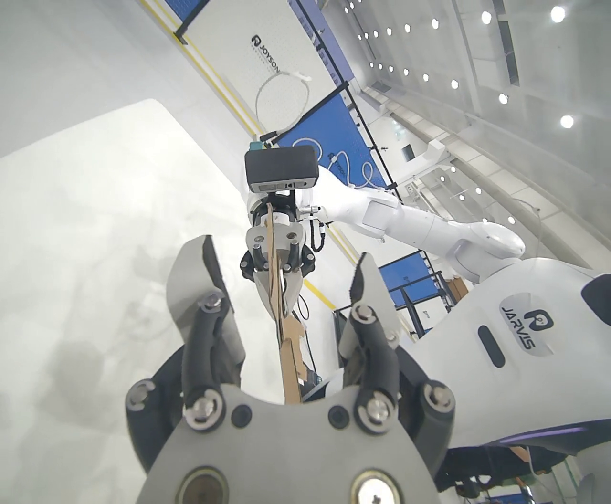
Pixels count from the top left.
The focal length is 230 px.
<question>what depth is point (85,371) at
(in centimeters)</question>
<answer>Approximately 23.5 cm.</answer>
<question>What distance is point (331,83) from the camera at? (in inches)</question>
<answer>92.6 in, roughly.</answer>
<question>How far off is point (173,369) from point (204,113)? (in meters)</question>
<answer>They're about 2.423 m apart.</answer>
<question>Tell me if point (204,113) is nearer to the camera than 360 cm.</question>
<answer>yep</answer>
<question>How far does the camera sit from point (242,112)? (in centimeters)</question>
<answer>Point (242,112) sits about 262.7 cm away.</answer>
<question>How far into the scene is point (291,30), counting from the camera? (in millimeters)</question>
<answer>2092 mm or so.</answer>
